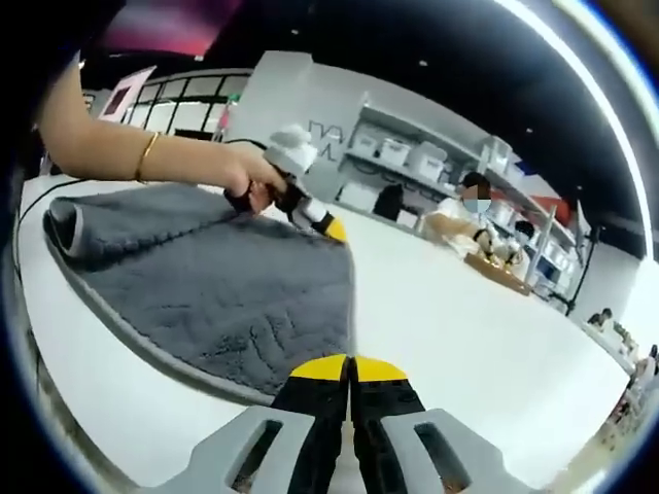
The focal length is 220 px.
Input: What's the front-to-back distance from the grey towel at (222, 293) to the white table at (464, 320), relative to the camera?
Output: 11.6 cm
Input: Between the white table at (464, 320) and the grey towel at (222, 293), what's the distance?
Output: 29.4 cm
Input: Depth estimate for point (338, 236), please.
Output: 34.9 cm
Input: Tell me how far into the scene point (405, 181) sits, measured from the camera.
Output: 263.7 cm
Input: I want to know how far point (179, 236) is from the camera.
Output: 18.6 cm
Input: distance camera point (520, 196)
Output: 215.8 cm
